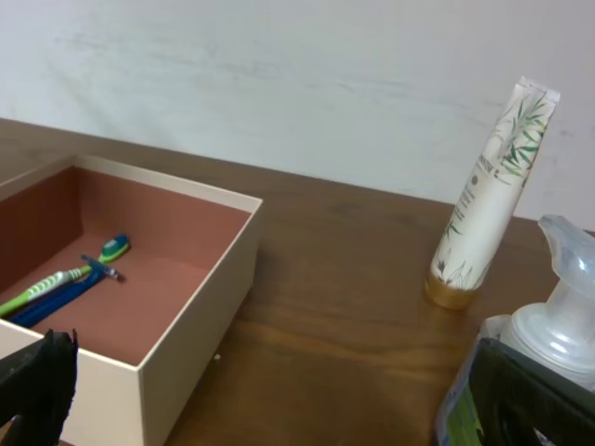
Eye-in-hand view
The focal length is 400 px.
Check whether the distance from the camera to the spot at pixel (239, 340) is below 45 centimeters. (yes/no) yes
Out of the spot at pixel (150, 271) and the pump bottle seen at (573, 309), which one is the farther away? the spot at pixel (150, 271)
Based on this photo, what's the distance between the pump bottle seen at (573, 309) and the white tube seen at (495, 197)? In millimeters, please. 161 millimeters
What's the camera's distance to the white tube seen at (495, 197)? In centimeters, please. 33.1 centimeters
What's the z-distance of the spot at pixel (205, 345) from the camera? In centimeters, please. 26.9 centimeters
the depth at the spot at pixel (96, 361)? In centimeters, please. 18.0 centimeters
